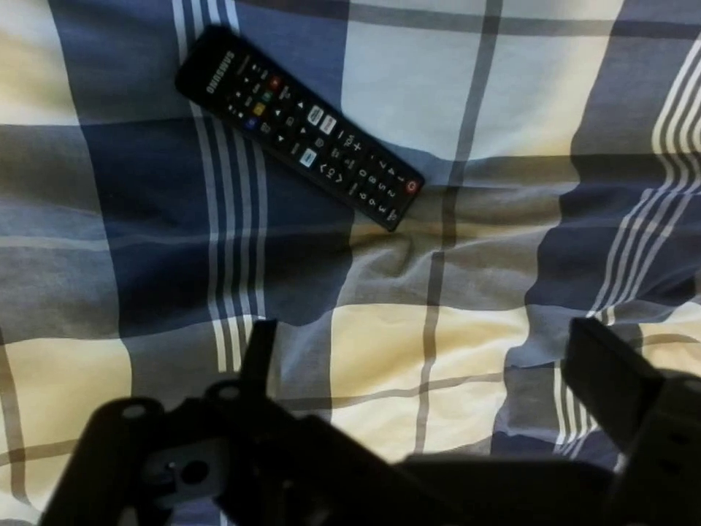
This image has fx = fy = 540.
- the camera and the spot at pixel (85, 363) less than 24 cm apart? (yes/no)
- no
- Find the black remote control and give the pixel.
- (301, 128)
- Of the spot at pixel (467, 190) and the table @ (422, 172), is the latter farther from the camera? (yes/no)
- not in the image
